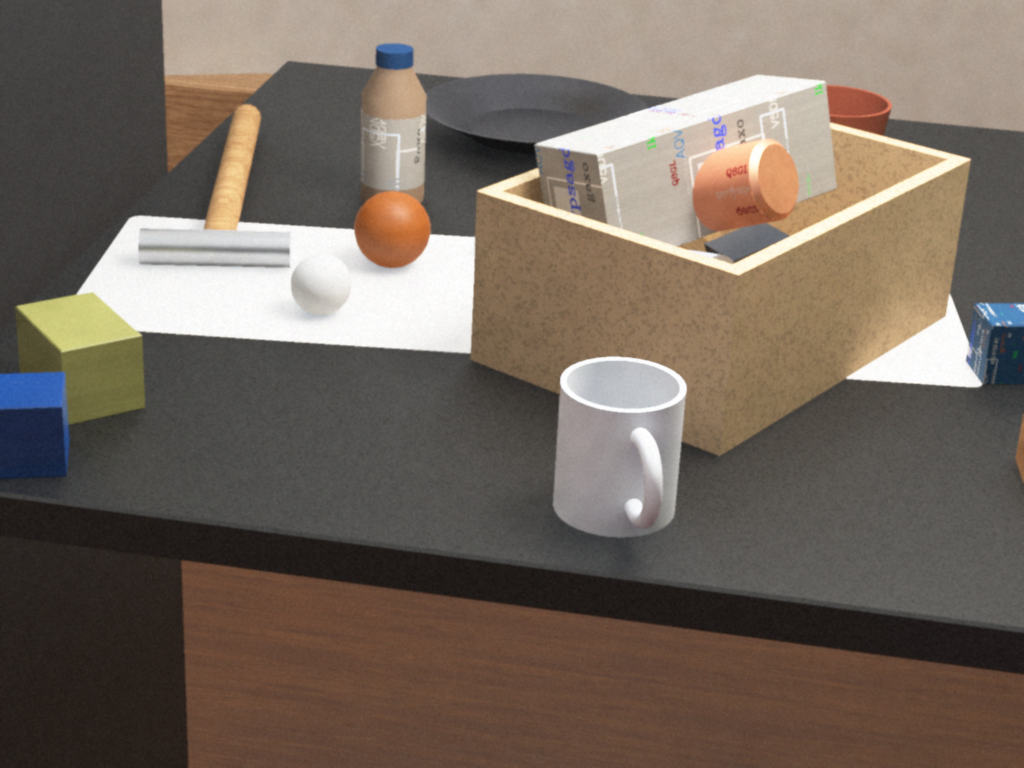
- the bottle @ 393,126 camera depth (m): 1.51
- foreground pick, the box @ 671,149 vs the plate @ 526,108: box
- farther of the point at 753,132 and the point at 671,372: point at 753,132
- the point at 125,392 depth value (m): 1.18
